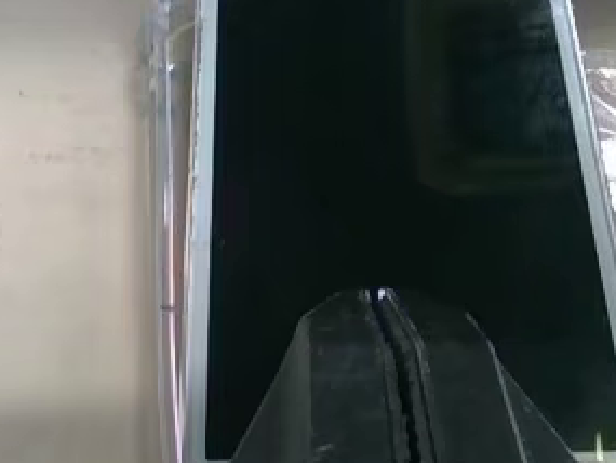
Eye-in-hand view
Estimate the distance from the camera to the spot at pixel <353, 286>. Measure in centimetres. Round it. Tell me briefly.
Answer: It's 11 centimetres away.
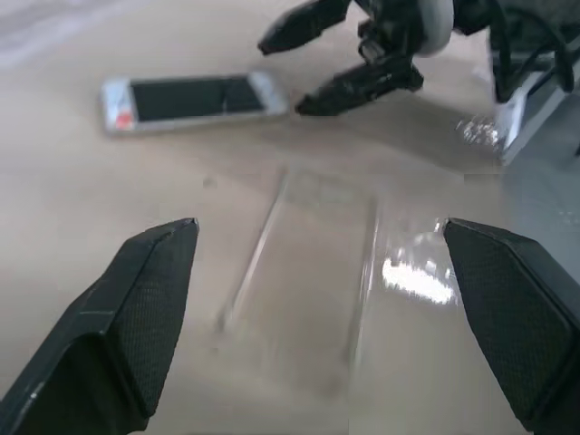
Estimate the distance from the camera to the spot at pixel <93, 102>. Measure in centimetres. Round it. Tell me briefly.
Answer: It's 24 centimetres away.
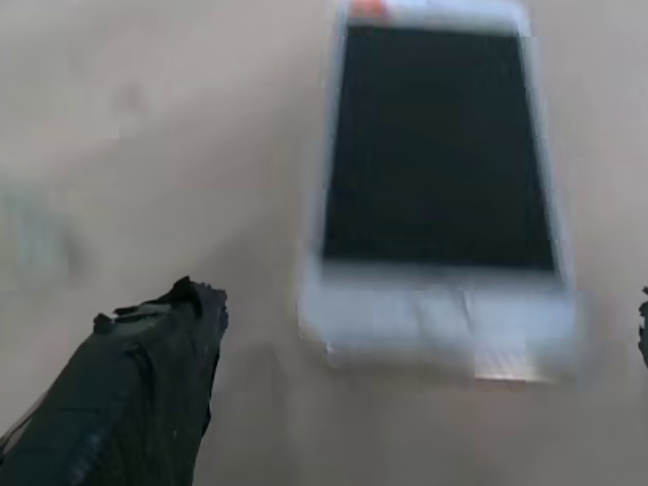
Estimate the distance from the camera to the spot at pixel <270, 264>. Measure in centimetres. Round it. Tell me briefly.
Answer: It's 13 centimetres away.
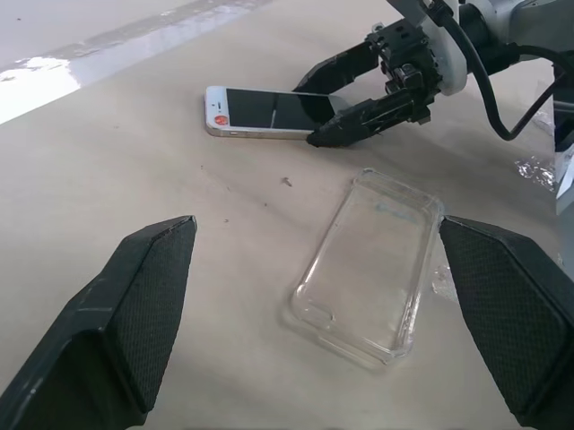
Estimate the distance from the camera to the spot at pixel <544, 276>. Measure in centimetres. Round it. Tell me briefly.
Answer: It's 6 centimetres away.
